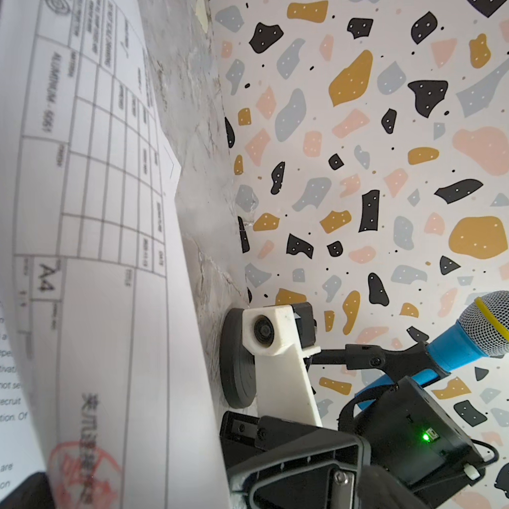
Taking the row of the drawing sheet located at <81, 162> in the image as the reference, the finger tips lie below it.
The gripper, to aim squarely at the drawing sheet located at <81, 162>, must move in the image up.
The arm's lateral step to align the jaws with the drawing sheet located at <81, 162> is 29 millimeters to the left.
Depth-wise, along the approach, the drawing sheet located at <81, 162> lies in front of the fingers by 24 millimeters.
